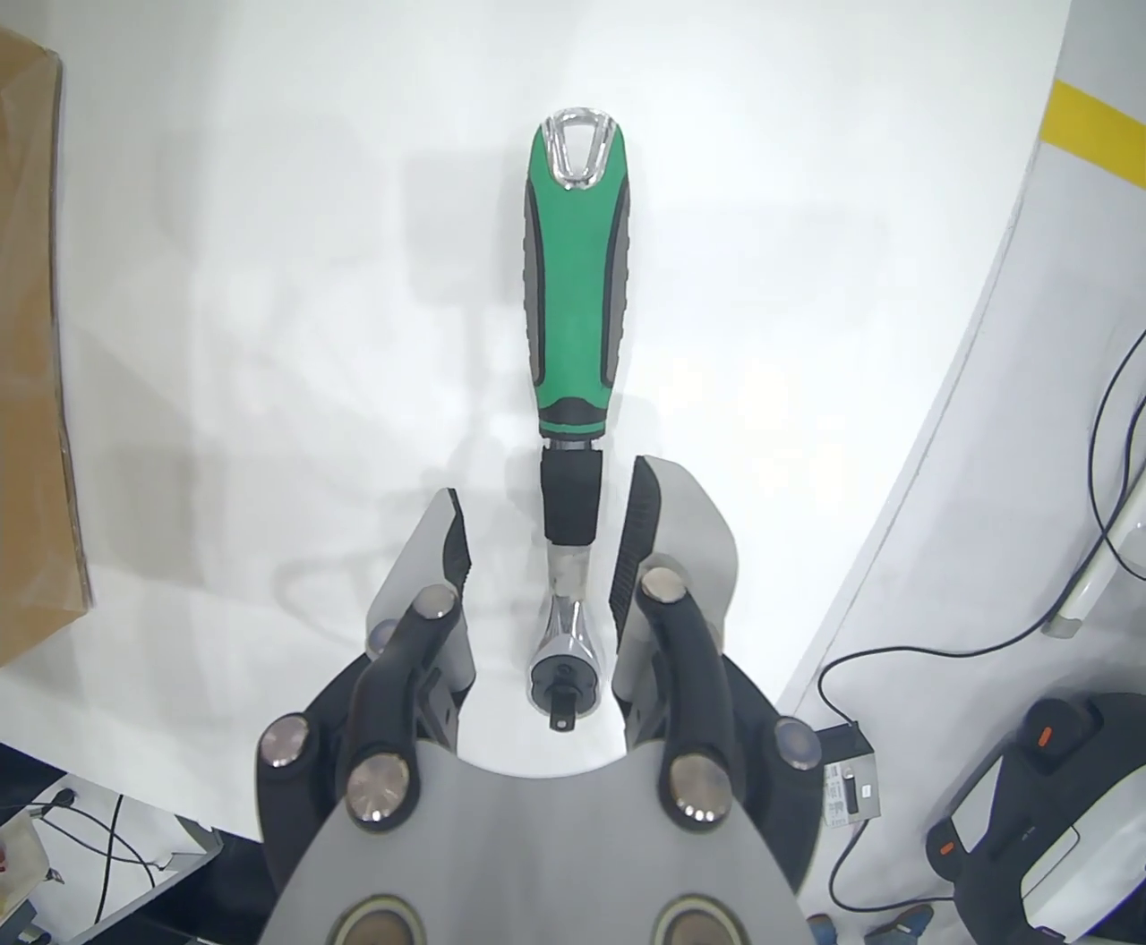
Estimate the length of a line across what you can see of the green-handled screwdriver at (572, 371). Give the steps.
Physical span ≈ 19.6 cm
Endpoints: (564, 730), (579, 108)
Apparent span = √((579 - 564)² + (730 - 108)²) = 622 px
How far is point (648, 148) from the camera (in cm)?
12.2
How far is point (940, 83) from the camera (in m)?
0.109
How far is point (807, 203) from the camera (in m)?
0.124
